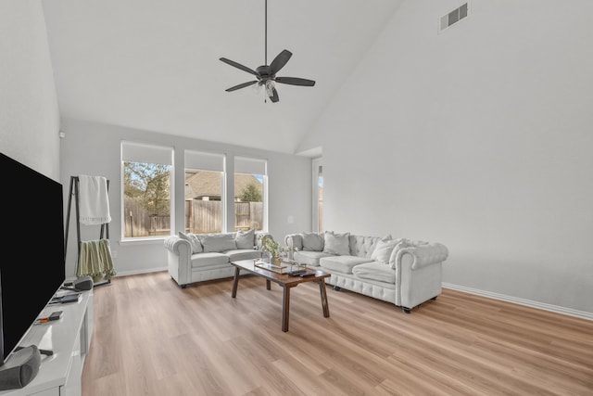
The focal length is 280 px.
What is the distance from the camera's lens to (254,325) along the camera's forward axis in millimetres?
3043

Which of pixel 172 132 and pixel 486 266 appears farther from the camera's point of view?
pixel 172 132

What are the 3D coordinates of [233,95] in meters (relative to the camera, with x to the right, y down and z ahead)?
(-1.20, -1.96, 5.29)

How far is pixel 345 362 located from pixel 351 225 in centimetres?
391

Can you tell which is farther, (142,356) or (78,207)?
(78,207)

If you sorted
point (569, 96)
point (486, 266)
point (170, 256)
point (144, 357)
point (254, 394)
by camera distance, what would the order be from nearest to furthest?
point (254, 394)
point (144, 357)
point (569, 96)
point (486, 266)
point (170, 256)

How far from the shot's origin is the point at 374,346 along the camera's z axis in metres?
2.60

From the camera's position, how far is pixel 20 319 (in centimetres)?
137

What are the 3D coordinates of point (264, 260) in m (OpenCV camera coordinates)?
(-0.49, 0.95, 4.23)

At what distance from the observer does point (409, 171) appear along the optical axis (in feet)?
16.6

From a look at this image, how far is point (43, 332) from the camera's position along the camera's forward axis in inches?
67.7

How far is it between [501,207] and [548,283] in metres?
1.09

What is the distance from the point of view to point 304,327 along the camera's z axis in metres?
3.01

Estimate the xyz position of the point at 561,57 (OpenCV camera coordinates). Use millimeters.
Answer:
(3346, -1775, 3471)

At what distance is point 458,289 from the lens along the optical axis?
14.4 ft

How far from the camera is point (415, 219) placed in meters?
4.97

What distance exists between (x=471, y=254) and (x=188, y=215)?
5333mm

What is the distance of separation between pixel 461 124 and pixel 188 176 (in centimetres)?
526

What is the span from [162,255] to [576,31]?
7.27 meters

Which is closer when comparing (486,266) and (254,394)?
(254,394)

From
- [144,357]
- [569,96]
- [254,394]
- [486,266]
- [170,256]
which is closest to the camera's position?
[254,394]

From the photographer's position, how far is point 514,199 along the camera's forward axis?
3.84 m

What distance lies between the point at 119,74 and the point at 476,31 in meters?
5.50
